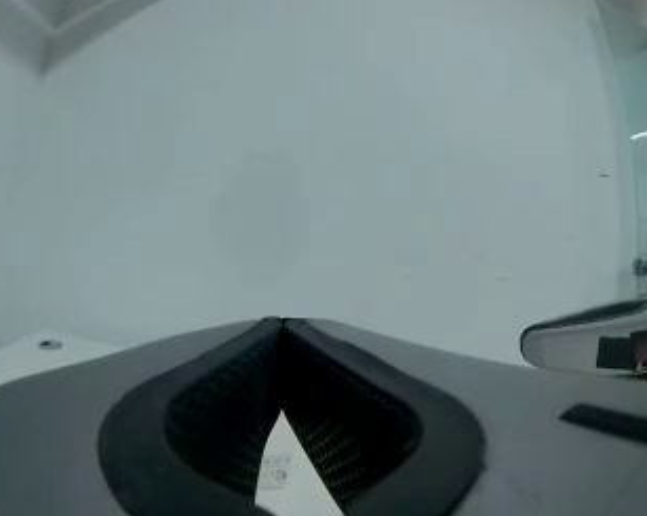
Query: What is the depth value of the spot at column 424, row 232?
Result: Roughly 101.9 centimetres from the viewpoint.
Query: From the camera's point of view, is the spot at column 382, row 203 more than 50 centimetres away? True or false?
Result: True
Query: Measure the straight-line distance from the spot at column 574, row 148 to the spot at column 9, row 26.
Result: About 211.7 centimetres.
Query: What's the camera depth reading for the spot at column 9, row 26?
Result: Approximately 49.6 centimetres.
Query: Please report the distance between the lens and the spot at column 574, row 148.
Result: It's about 113.4 centimetres away.
Query: Range to the spot at column 471, row 291?
Result: About 107.5 centimetres.
Query: Estimate depth: the spot at column 437, row 335.
Result: Somewhere near 106.4 centimetres.
Query: Quick check: how far is the spot at column 382, row 203 from the spot at column 424, row 232?
Result: 17.0 centimetres
